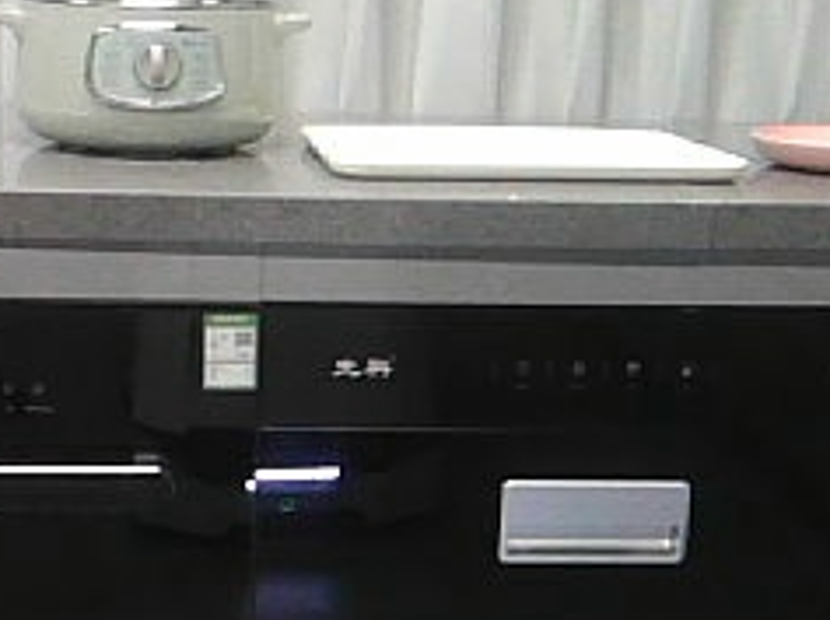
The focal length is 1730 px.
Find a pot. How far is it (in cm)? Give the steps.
Pixel: (124, 71)
Opposite edges: (17, 69), (283, 77)
Size in pixels = sqrt((283 - 17)**2 + (77 - 69)**2) = 266 px
Actual size ~ 24.5 cm
Distance = focal length * actual size / size in pixels = 1730 * 24.5 / 266 = 159.3 cm
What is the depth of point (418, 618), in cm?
147.7
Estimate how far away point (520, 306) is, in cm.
140.2
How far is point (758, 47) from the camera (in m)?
2.052
